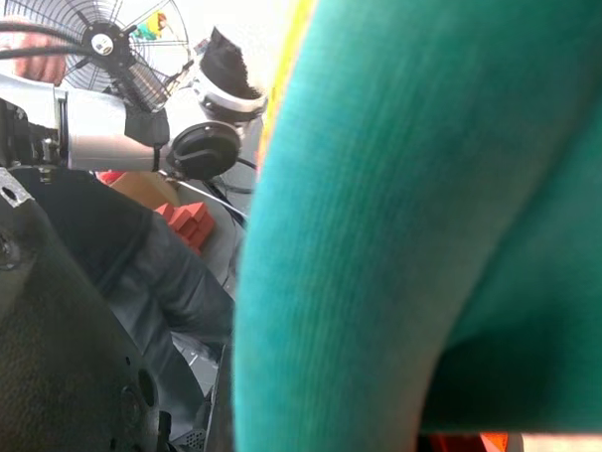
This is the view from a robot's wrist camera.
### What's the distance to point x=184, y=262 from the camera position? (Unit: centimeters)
77.2

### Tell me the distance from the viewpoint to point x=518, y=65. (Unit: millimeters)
53

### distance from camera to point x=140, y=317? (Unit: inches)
27.5

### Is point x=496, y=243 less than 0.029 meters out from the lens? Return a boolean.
false

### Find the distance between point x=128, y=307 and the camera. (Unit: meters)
0.683

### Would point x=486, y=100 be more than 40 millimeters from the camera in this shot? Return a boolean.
true

